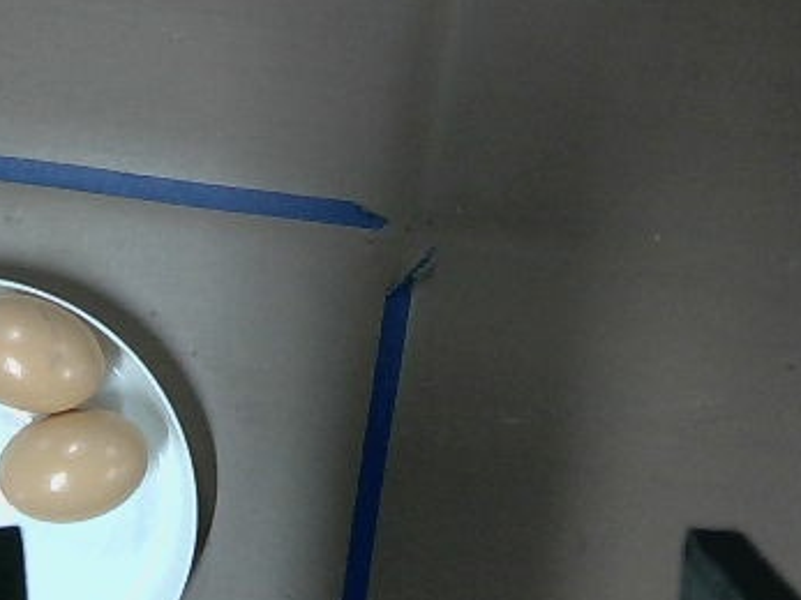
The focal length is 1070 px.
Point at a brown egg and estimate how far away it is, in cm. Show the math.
Location: (21, 347)
Opposite edges: (4, 403), (53, 306)
Apparent span = √((53 - 4)² + (403 - 306)²) = 109 px
Actual span ≈ 4.1 cm
Distance = focal length · actual span / apparent span = 1070 · 4.1 / 109 = 40.2 cm
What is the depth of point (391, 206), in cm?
41.5
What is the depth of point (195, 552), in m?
0.435
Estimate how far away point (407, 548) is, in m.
0.428
